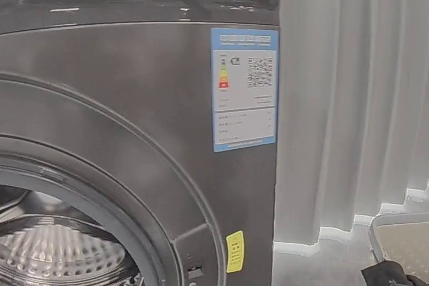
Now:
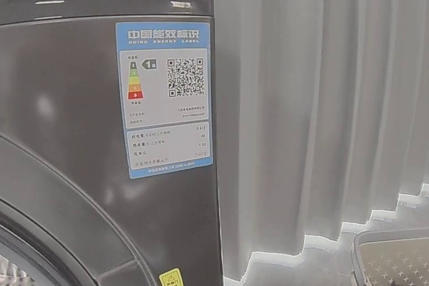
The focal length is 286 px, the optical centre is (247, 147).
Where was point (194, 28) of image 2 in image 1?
[267, 35]
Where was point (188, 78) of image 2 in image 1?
[261, 73]
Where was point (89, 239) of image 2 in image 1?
[173, 204]
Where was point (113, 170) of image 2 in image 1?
[201, 144]
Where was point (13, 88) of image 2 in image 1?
[127, 74]
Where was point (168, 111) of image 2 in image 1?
[246, 98]
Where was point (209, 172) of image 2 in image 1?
[273, 149]
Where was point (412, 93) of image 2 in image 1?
[419, 91]
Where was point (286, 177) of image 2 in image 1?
[303, 169]
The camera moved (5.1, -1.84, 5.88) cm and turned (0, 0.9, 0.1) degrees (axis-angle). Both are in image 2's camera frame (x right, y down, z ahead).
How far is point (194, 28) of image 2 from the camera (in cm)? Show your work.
Same point in image 1: (267, 35)
Lens distortion: too large to triangulate
Estimated depth ≈ 19.0 cm
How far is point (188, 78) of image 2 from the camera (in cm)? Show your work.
Same point in image 1: (261, 73)
Lens distortion: small
With the camera's turn undone = (261, 73) rotated by (0, -0.9, -0.1) degrees = (256, 73)
Parallax in x = 256 − 188 = 68 px
Pixels from centre = 256 − 247 = 9 px
Depth = (focal length × move right − pixels from centre × move ahead) ÷ parallax = (286 × 5.1 − 9 × 5.88) ÷ 68 = (1458.6 − 52.92) ÷ 68 = 1405.68 ÷ 68 = 20.7 cm
